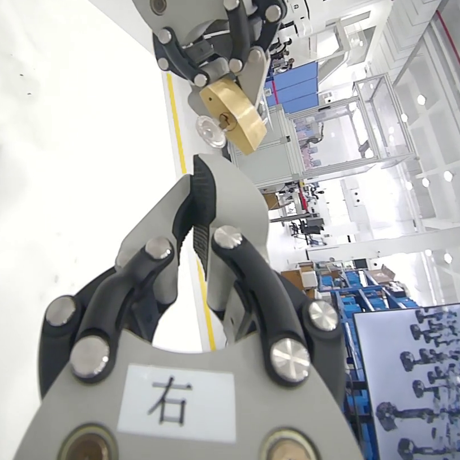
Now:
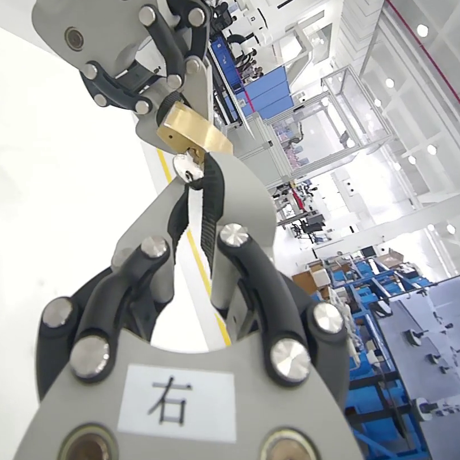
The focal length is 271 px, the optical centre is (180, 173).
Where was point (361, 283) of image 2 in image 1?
[347, 292]
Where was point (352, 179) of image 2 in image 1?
[360, 189]
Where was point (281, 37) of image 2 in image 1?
[320, 31]
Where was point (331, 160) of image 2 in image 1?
[345, 167]
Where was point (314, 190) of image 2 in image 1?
[321, 193]
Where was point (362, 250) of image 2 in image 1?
[355, 261]
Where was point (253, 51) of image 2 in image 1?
[289, 40]
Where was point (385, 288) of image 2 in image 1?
[370, 302]
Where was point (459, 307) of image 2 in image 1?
[441, 335]
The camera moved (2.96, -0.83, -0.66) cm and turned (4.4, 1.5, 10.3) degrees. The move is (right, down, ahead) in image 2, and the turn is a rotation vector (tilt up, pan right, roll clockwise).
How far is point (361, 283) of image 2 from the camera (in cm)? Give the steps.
Match in image 1: (347, 292)
Lens distortion: too large to triangulate
Estimated depth ≈ 454.5 cm
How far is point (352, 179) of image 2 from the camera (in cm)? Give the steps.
Match in image 1: (360, 189)
Lens distortion: small
Corrected for the turn = (360, 189) rotated by (-4.4, -1.5, -10.3) degrees = (352, 178)
Disparity in y = 178 − 179 = -1 px, too small to triangulate
Estimated depth ≈ 621.7 cm
